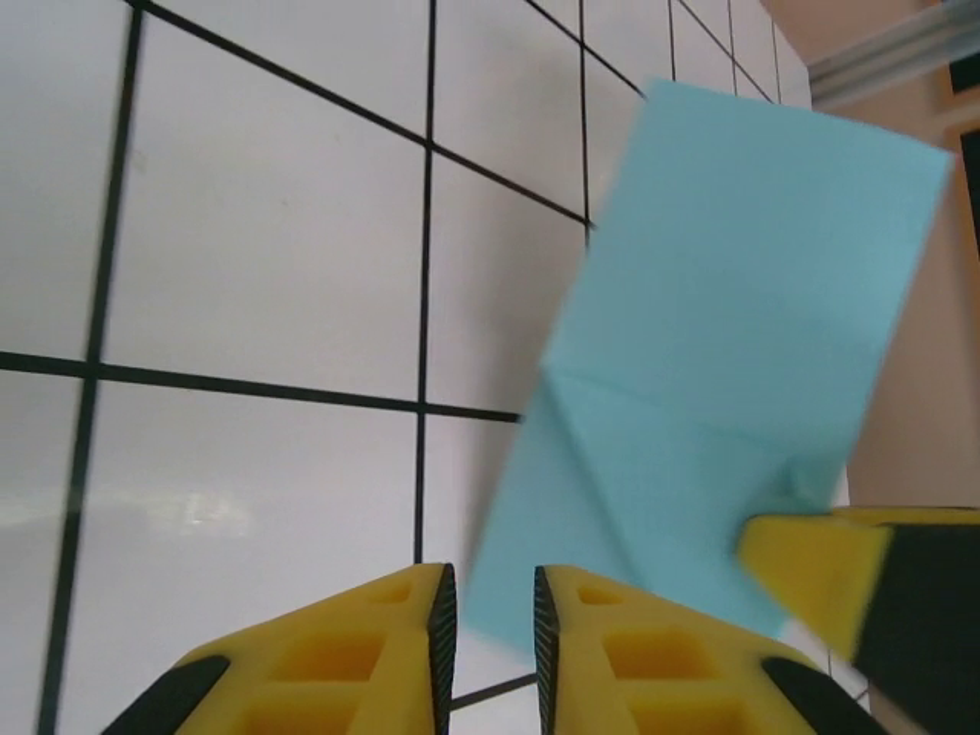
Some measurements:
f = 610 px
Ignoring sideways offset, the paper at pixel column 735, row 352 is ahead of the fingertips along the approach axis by 3.8 in.
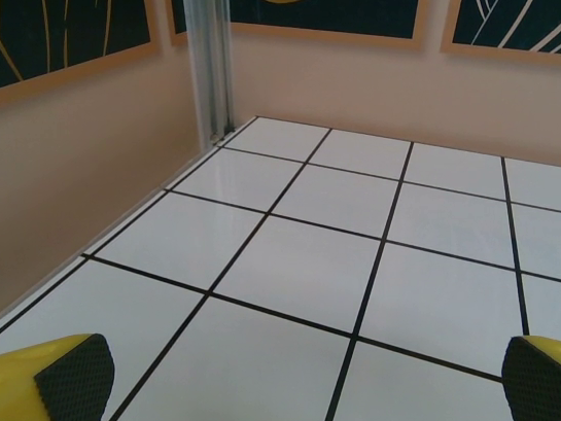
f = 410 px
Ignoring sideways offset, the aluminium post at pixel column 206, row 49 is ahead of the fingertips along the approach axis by 17.0 in.
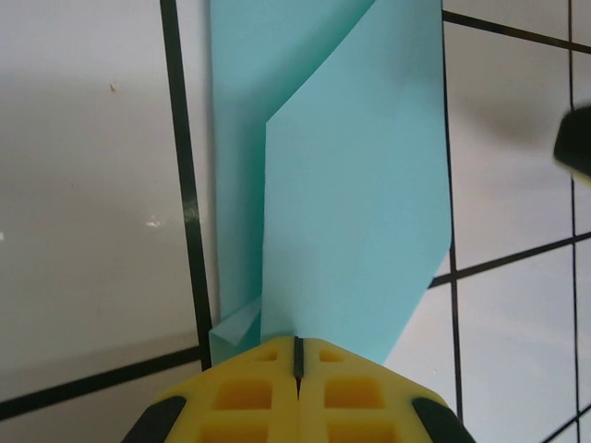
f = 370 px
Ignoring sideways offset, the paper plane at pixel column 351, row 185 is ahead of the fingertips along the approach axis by 1.6 in.
